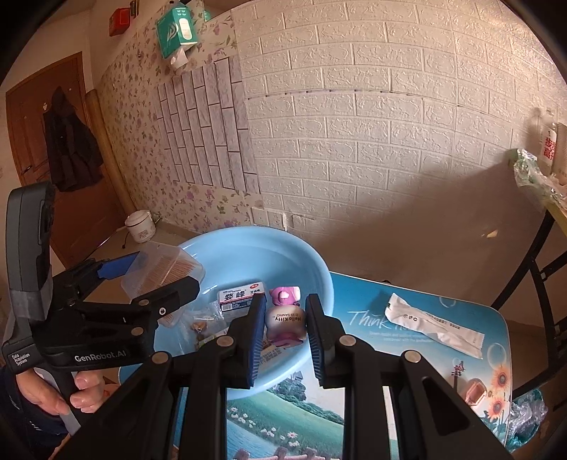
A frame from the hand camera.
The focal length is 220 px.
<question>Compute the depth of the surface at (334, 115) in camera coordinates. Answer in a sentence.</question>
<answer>The surface at (334, 115) lies at roughly 55.6cm from the camera.</answer>
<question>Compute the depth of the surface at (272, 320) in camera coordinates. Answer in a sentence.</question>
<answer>The surface at (272, 320) lies at roughly 10.2cm from the camera.</answer>
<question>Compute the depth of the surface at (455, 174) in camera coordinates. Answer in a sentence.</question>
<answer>The surface at (455, 174) lies at roughly 46.2cm from the camera.</answer>
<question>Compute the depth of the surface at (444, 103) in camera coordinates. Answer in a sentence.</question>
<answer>The surface at (444, 103) lies at roughly 36.4cm from the camera.</answer>
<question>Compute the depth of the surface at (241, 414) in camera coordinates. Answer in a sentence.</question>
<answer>The surface at (241, 414) lies at roughly 19.2cm from the camera.</answer>
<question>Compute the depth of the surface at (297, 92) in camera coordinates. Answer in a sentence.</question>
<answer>The surface at (297, 92) lies at roughly 55.8cm from the camera.</answer>
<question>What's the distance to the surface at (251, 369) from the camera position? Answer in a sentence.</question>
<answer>The estimated depth of the surface at (251, 369) from the camera is 6.5cm.</answer>
